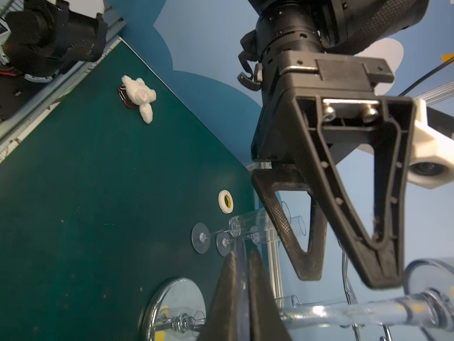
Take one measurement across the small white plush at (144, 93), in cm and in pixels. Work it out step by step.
Real span ≈ 5.4 cm
Endpoints: (132, 102), (152, 89)
Span in the image = sqrt((152 - 132)^2 + (102 - 89)^2) = 24 px
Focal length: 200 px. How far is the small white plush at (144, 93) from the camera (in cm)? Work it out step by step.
Depth = focal length * real span / span in the image = 200 * 5.4 / 24 = 45.0 cm
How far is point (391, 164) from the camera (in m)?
0.098
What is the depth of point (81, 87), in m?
0.395
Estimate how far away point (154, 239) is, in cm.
41.2
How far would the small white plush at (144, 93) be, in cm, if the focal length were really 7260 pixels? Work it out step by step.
Depth = focal length * real span / span in the image = 7260 * 5.4 / 24 = 1633.5 cm
